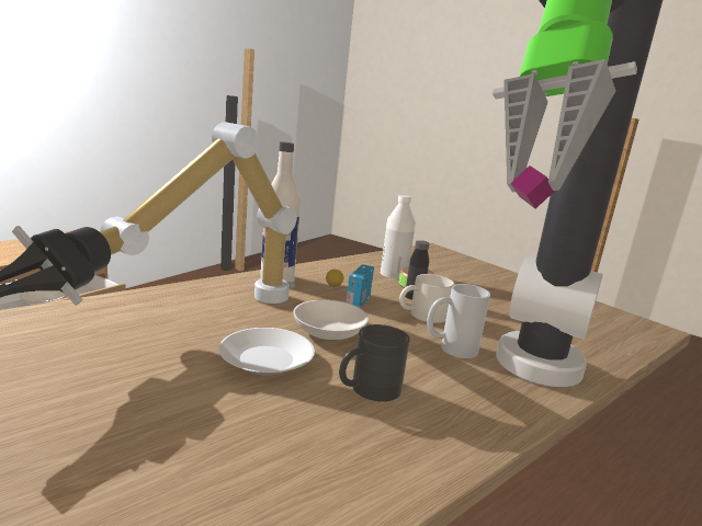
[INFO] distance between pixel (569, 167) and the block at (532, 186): 4 cm
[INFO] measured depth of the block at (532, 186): 39 cm
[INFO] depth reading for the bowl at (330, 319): 96 cm
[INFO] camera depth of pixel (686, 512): 188 cm
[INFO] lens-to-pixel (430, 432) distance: 67 cm
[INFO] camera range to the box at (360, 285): 101 cm
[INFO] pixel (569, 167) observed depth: 40 cm
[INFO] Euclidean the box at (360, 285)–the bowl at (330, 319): 10 cm
